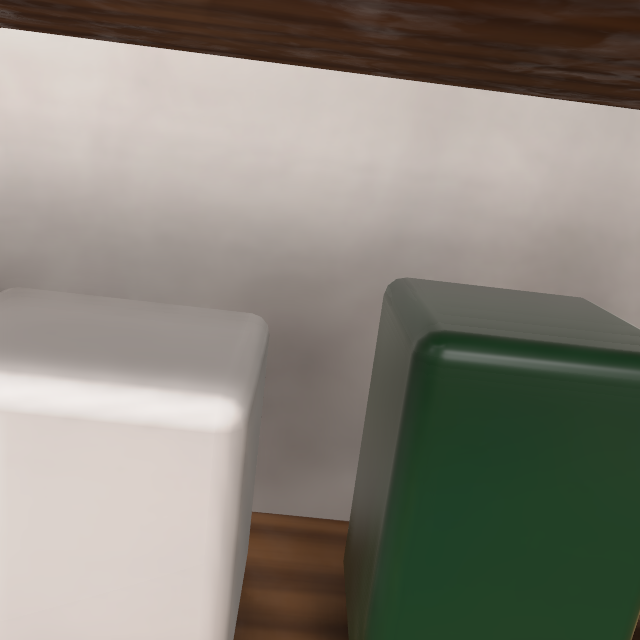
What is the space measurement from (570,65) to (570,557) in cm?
28.0

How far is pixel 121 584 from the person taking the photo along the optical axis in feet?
1.025

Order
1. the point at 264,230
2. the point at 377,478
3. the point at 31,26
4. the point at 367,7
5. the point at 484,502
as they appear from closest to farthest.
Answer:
the point at 367,7 → the point at 484,502 → the point at 377,478 → the point at 31,26 → the point at 264,230

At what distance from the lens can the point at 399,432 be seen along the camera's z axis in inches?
12.84

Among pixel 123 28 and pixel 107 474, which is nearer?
pixel 107 474

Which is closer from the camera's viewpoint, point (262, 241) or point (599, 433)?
point (599, 433)

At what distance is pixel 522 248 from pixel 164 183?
591 millimetres

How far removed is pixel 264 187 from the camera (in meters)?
0.962

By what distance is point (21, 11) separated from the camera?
1.302 feet

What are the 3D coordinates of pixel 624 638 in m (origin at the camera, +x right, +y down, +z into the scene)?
(0.177, 0.185, 0.351)

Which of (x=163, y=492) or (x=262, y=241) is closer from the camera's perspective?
(x=163, y=492)

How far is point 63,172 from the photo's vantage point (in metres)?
0.953

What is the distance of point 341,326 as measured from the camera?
3.368ft

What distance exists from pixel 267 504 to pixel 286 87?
728 mm

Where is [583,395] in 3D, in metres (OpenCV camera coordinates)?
(0.134, 0.039, 0.307)

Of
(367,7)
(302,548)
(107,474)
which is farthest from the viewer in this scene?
(302,548)

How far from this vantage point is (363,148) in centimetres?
94.7

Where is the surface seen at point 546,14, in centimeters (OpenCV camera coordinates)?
(9.2, -12.5, 24.6)

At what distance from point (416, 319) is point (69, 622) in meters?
0.247

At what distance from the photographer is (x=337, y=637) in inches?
18.46

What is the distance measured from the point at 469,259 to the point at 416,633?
733mm

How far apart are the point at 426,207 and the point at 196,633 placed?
776 millimetres

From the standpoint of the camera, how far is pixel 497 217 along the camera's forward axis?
0.978m
